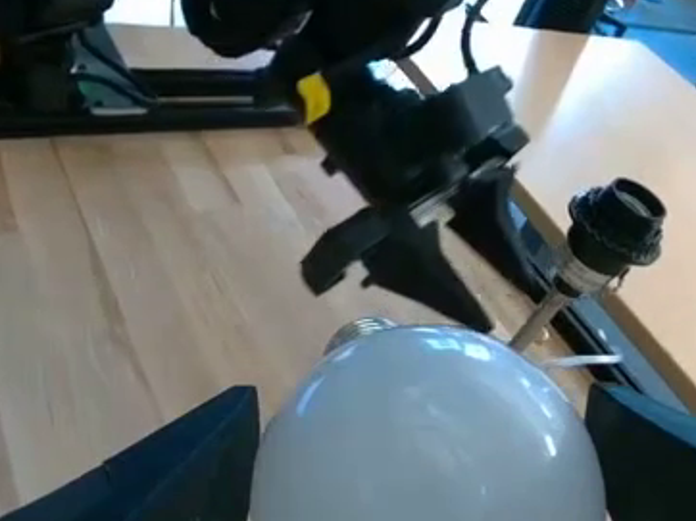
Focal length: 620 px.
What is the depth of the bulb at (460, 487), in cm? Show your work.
Actual size ≈ 5.3 cm
Opposite edges: (254, 487), (602, 487)
Apparent size = 602 - 254 = 348 px
Depth = focal length · actual size / apparent size = 620 · 5.3 / 348 = 9.4 cm
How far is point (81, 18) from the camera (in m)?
0.47
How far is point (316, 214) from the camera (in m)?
0.57
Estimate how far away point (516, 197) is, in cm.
77.6
